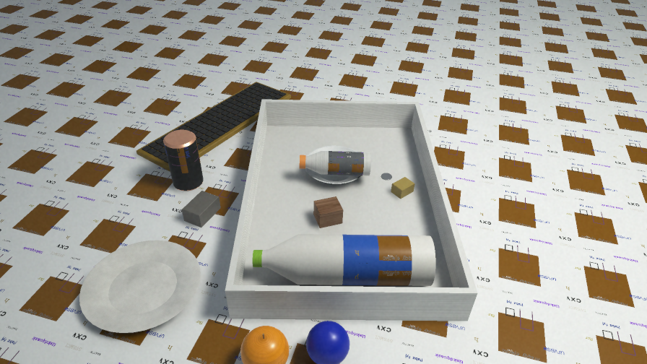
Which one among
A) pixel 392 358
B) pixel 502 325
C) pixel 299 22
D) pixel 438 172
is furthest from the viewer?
pixel 299 22

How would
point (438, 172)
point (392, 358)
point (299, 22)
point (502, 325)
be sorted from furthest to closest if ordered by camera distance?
point (299, 22), point (438, 172), point (502, 325), point (392, 358)

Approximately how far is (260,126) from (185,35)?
2.553ft

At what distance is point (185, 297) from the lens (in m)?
0.82

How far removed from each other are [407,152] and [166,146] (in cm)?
56.2

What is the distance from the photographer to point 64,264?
886 millimetres

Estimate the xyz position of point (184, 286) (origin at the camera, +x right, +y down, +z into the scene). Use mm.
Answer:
(-243, 183, 841)

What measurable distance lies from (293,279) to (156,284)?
248 mm

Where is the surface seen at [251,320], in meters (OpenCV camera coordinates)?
(-0.120, 0.231, 0.803)

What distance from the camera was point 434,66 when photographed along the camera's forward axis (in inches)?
61.15

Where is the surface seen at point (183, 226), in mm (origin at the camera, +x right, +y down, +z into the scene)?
(-283, 90, 970)

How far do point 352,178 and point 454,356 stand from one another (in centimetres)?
44.5

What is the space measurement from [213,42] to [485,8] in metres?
1.12

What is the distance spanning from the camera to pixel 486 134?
125.2 cm

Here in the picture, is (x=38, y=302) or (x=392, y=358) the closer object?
(x=392, y=358)

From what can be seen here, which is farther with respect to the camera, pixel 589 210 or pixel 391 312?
pixel 589 210

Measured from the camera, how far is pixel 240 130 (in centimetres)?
123.8

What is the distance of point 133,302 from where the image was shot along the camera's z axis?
821 millimetres

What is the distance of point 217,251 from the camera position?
919mm

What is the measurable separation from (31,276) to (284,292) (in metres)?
0.47

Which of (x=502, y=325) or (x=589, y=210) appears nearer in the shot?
(x=502, y=325)

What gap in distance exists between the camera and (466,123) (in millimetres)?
1291

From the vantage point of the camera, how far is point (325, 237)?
83.0 centimetres
